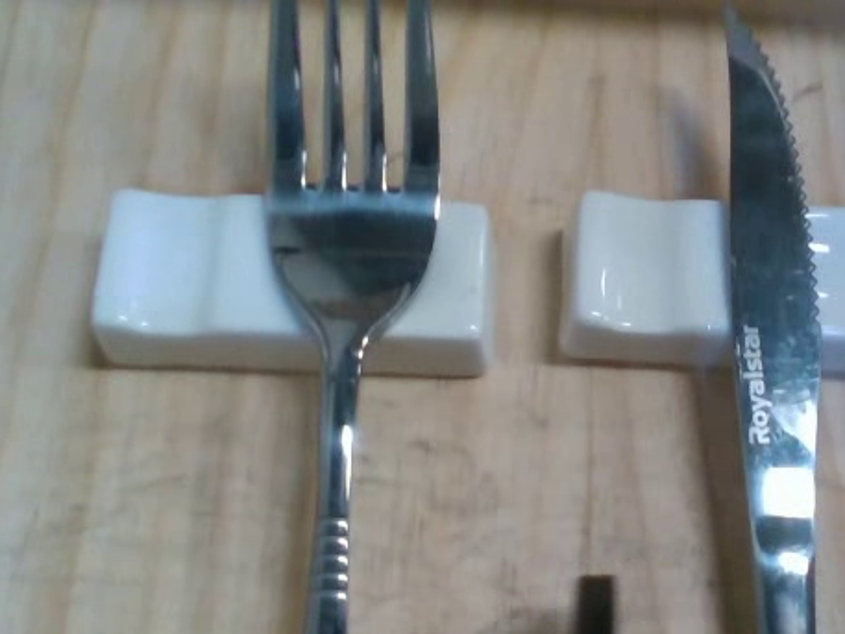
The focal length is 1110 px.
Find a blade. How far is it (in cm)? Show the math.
Location: (773, 278)
Edges: (739, 405), (815, 402)
Size in the image = √((815 − 739)² + (405 − 402)²) = 76 px
True size ≈ 1.5 cm
Distance = focal length × true size / size in the image = 1110 × 1.5 / 76 = 21.9 cm
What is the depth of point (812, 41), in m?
0.266
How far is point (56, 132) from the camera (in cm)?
24.0
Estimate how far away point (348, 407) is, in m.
0.213
